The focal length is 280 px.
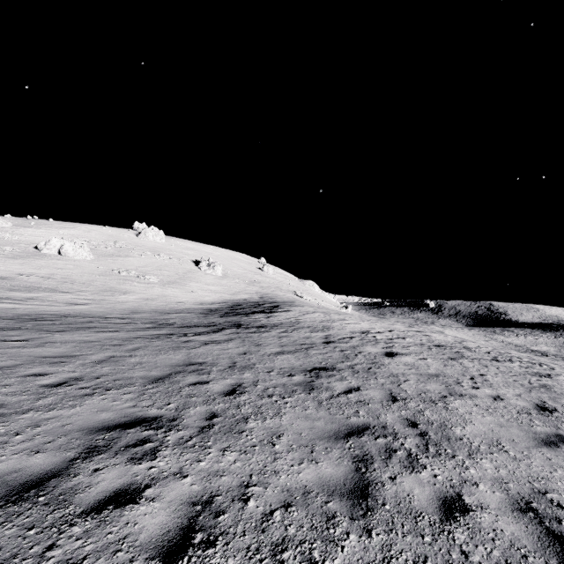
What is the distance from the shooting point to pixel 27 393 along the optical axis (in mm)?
6141

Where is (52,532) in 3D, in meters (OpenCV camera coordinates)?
(-2.32, 2.53, 2.85)

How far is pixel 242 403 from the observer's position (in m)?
6.37

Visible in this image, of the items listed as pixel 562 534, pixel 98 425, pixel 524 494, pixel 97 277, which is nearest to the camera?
pixel 562 534

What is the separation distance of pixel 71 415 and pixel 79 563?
343cm

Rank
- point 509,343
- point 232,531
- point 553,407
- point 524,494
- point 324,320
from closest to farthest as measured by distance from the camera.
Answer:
point 232,531 → point 524,494 → point 553,407 → point 324,320 → point 509,343

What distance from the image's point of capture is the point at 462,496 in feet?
12.4

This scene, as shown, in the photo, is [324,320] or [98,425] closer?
[98,425]

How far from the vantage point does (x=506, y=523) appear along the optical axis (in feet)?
11.0

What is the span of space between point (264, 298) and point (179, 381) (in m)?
39.4

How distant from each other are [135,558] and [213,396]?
4026 millimetres

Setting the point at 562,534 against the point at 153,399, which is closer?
the point at 562,534

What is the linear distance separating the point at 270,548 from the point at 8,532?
2618 mm

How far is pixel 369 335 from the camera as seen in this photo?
1756 cm

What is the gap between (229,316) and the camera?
23.9 metres

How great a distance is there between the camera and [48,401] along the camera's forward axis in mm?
5812

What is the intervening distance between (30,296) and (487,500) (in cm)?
3247

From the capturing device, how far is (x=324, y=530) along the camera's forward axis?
3.10 metres

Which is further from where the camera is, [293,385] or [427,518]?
[293,385]

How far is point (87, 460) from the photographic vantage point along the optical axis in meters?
4.02

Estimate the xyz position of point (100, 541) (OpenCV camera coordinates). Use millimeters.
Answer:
(-1799, 2565, 2787)

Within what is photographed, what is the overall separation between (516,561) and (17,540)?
497 cm

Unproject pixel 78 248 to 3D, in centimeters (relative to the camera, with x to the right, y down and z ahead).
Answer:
(-3156, -513, 4381)
